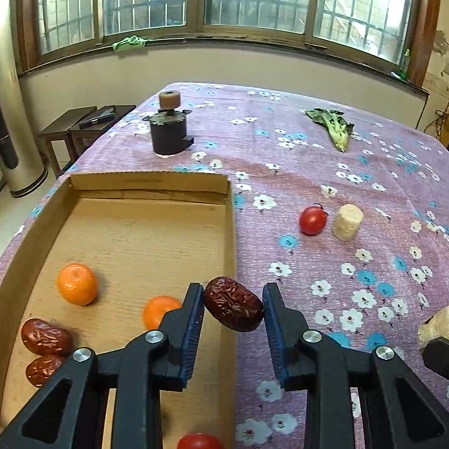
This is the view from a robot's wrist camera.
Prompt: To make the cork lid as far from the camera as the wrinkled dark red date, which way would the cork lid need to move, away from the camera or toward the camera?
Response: toward the camera

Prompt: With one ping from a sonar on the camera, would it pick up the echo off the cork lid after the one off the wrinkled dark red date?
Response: yes

